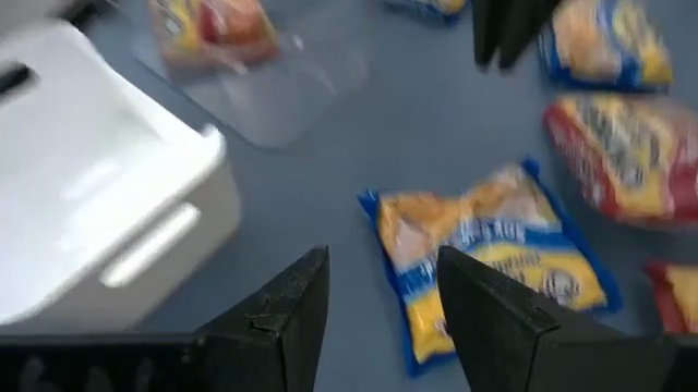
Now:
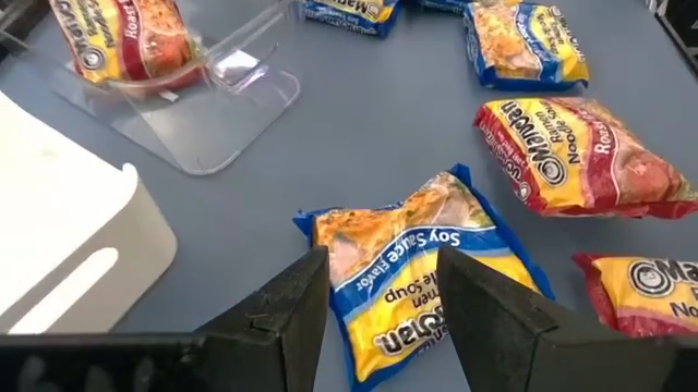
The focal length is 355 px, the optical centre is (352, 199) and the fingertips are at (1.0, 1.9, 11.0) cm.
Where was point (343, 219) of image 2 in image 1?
[409, 203]
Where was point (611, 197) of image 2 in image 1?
[693, 207]
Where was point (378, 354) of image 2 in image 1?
[438, 337]
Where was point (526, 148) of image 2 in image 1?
[602, 150]
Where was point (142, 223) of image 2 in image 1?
[218, 187]
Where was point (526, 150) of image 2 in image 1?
[602, 152]
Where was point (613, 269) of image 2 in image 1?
[689, 283]
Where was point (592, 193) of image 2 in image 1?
[673, 201]
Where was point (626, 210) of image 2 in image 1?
out of view
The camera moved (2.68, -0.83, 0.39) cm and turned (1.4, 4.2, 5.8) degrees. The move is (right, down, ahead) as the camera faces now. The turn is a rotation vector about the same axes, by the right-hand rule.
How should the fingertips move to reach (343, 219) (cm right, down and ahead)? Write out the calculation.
Match in image 1: (409, 203)
Lens distortion: small
With the camera's turn undone = (409, 203) rotated by (-1.4, -4.2, -5.8) degrees = (383, 207)
Shift in x = 383 - 343 = 40 px
Pixels from centre = 383 - 352 = 31 px
Depth = (focal length × move right - pixels from centre × move ahead) / shift = (355 × 2.68 - 31 × 0.39) / 40 = (951.4 - 12.09) / 40 = 939.31 / 40 = 23.5 cm
Right of the camera = (x - centre x) × depth / focal length = (343 - 352) × 23.5 / 355 = -0.6 cm
Down from the camera = (y - centre y) × depth / focal length = (219 - 199) × 23.5 / 355 = 1.3 cm
From the fingertips = (right, down, depth) - fingertips = (-0.6, 1.3, 23.5) - (1.0, 1.9, 11.0) = (-1.6, -0.6, 12.5) cm
Between the fingers? no
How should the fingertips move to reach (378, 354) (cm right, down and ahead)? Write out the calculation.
Match in image 1: (438, 337)
Lens distortion: small
With the camera's turn undone = (438, 337) rotated by (-1.4, -4.2, -5.8) degrees = (425, 337)
Shift in x = 425 - 378 = 47 px
Pixels from centre = 425 - 352 = 73 px
Depth = (focal length × move right - pixels from centre × move ahead) / shift = (355 × 2.68 - 73 × 0.39) / 47 = (951.4 - 28.47) / 47 = 922.93 / 47 = 19.6 cm
Right of the camera = (x - centre x) × depth / focal length = (378 - 352) × 19.6 / 355 = 1.4 cm
Down from the camera = (y - centre y) × depth / focal length = (354 - 199) × 19.6 / 355 = 8.6 cm
From the fingertips = (right, down, depth) - fingertips = (1.4, 8.6, 19.6) - (1.0, 1.9, 11.0) = (0.4, 6.7, 8.6) cm
Between the fingers? no
